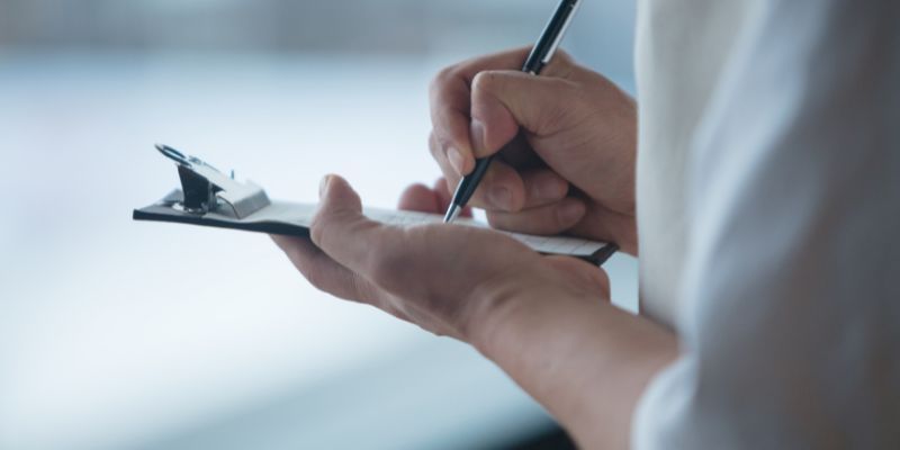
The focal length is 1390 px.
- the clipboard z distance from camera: 28 inches
